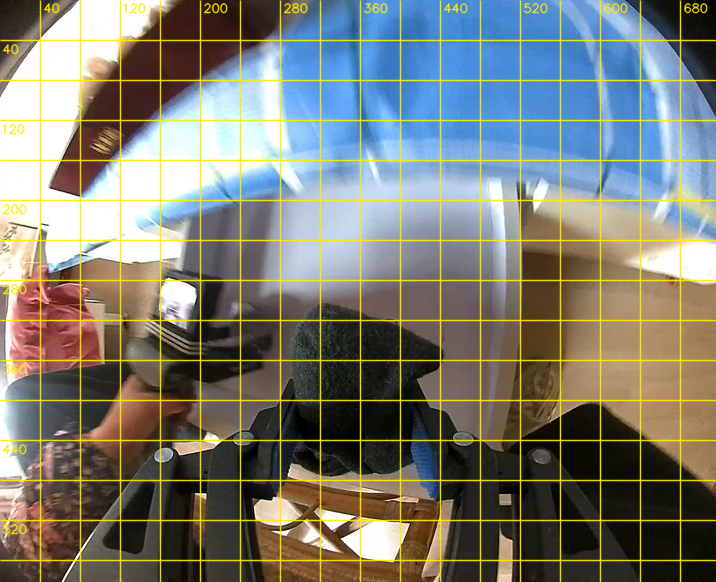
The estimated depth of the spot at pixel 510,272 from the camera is 189 mm.
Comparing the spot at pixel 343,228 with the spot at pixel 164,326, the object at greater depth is the spot at pixel 343,228.
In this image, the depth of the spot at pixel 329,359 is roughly 95 mm.
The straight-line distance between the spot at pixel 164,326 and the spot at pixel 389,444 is 253 mm.
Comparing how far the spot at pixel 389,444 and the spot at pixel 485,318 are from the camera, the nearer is the spot at pixel 389,444.
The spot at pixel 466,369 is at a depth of 274 mm.
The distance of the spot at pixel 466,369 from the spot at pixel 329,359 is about 228 mm.
